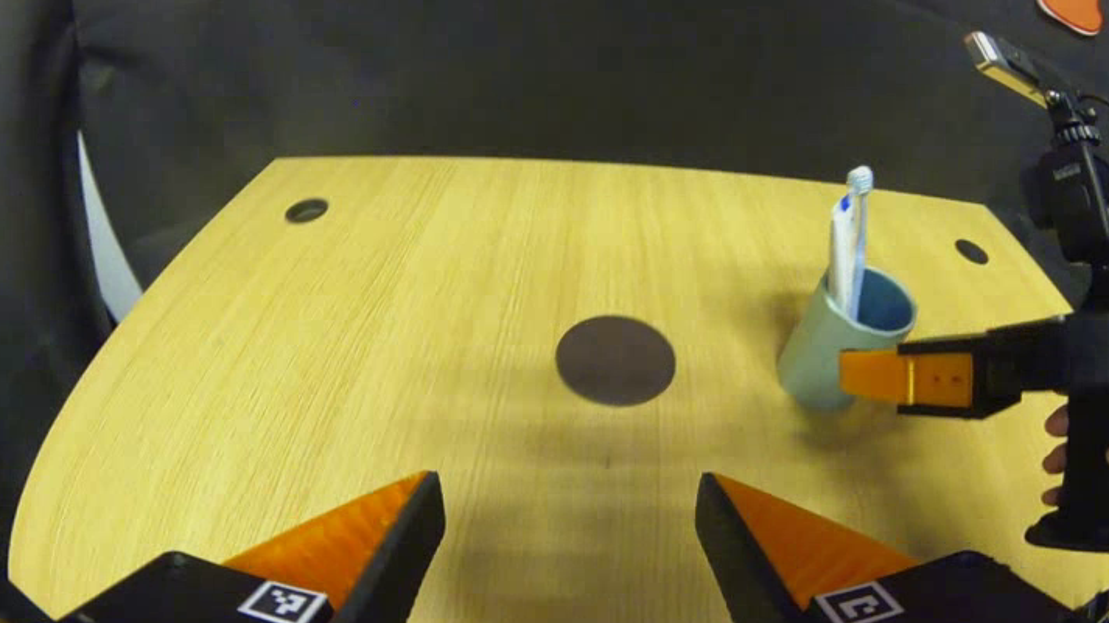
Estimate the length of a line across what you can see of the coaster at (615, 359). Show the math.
True size: about 8.2 cm
Edge pixels: (556, 361), (675, 361)
Size in pixels = 675 - 556 = 119 px
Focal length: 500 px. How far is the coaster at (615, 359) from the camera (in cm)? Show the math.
Depth = focal length * true size / size in pixels = 500 * 8.2 / 119 = 34.5 cm
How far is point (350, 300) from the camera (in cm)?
36.8
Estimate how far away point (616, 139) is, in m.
0.555
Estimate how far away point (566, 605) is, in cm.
19.4
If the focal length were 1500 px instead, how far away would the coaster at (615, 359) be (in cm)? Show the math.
Depth = focal length * true size / size in pixels = 1500 * 8.2 / 119 = 103.4 cm
